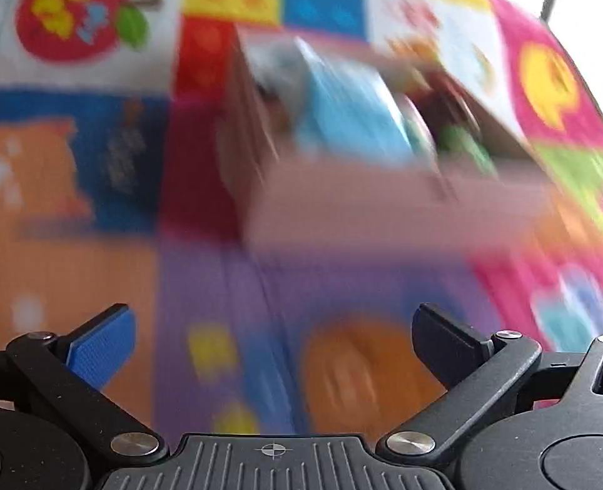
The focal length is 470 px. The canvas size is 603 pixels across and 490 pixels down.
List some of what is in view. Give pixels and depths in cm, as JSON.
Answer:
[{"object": "mat", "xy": [20, 132], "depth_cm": 29.0}]

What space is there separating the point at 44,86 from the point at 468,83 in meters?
0.444

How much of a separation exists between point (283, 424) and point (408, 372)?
0.230 feet

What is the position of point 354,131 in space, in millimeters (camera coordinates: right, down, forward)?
(28, -58, 236)

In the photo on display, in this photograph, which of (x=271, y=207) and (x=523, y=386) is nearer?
(x=523, y=386)

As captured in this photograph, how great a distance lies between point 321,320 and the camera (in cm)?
23.4

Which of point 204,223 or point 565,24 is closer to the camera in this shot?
point 204,223

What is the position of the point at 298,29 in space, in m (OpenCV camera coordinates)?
(-0.001, -0.212, 0.428)

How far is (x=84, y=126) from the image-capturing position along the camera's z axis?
0.312 m

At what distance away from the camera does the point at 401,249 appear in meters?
0.277

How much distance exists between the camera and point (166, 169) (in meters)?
0.298

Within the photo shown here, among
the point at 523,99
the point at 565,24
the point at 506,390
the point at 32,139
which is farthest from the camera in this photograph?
the point at 565,24

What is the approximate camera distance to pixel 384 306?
0.252 meters

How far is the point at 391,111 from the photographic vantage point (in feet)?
0.833

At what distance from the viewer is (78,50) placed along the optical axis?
359mm

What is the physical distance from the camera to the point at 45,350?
8.5 cm

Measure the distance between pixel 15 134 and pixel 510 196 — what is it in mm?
339

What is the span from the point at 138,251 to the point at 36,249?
5.6 centimetres
